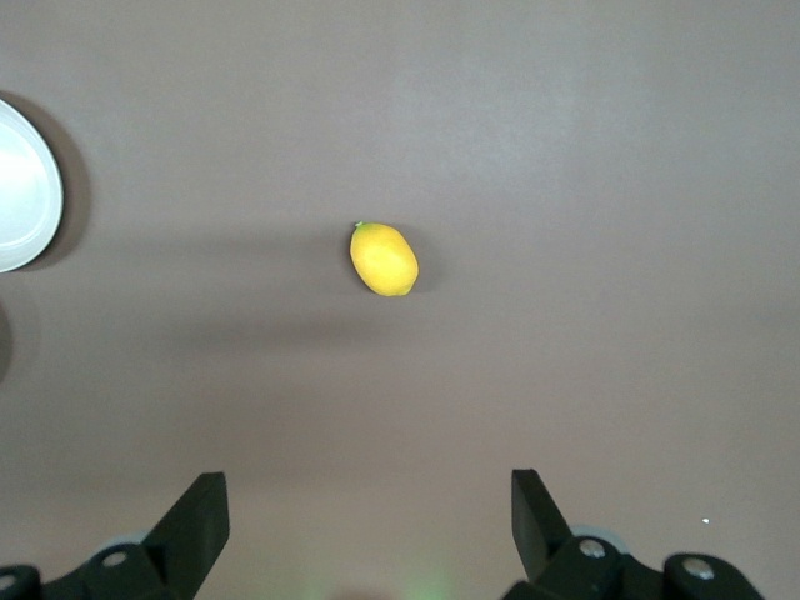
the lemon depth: 51.2 centimeters
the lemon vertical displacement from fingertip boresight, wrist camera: up 6.1 centimeters
